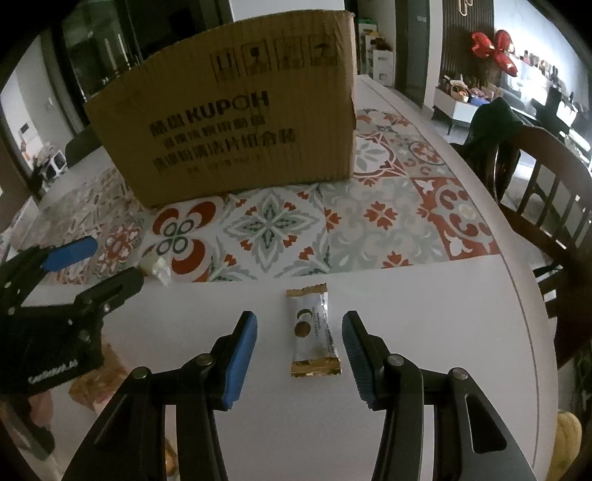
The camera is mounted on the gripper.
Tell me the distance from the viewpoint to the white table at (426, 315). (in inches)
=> Around 5.0 inches.
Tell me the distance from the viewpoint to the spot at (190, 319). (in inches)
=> Around 5.6 inches.
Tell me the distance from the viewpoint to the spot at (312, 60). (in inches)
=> Around 4.2 inches.
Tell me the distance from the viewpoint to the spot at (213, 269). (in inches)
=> Around 6.5 inches.
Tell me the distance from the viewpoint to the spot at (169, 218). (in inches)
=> Around 8.1 inches.
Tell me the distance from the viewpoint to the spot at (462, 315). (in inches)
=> Around 4.8 inches.
